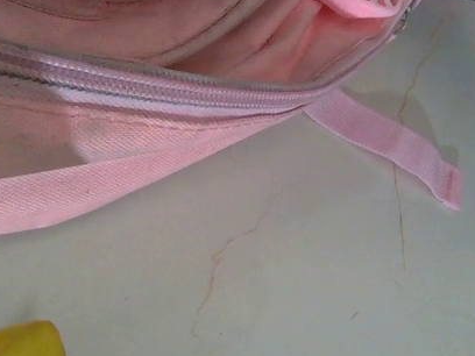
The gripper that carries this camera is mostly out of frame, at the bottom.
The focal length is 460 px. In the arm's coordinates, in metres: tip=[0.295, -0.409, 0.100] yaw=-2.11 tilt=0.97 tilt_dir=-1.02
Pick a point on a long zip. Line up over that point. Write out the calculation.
Long zip: at (143, 87)
Spot straight below the gripper: (159, 347)
Error right in the image ≈ -0.031 m
Error up in the image ≈ 0.061 m
Image right, in the arm's axes = (cos(yaw), sin(yaw)) = (cos(-2.11), sin(-2.11)) = (-0.513, -0.858)
Image up, in the arm's axes = (-sin(yaw), cos(yaw)) = (0.858, -0.513)
Move = error right × image right + error up × image up = -0.031 × (-0.513, -0.858) + 0.061 × (0.858, -0.513) = (0.068, -0.005) m
Goal = tip + move = (0.295, -0.409) + (0.068, -0.005) = (0.363, -0.414) m
Distance to move = √(0.068² + (-0.005)²) = 0.068 m
Already lined up (within 0.02 m)? 0.068 ≥ 0.02, so no
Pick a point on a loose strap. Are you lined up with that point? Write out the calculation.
Loose strap: at (394, 146)
Spot straight below the gripper: (159, 347)
Error right in the image ≈ 0.118 m
Error up in the image ≈ 0.101 m
Image right, in the arm's axes = (cos(yaw), sin(yaw)) = (cos(-2.11), sin(-2.11)) = (-0.513, -0.858)
Image up, in the arm's axes = (-sin(yaw), cos(yaw)) = (0.858, -0.513)
Move = error right × image right + error up × image up = 0.118 × (-0.513, -0.858) + 0.101 × (0.858, -0.513) = (0.026, -0.153) m
Goal = tip + move = (0.295, -0.409) + (0.026, -0.153) = (0.321, -0.562) m
Distance to move = √(0.026² + (-0.153)²) = 0.155 m
Lined up (within 0.02 m)? 0.155 ≥ 0.02, so no
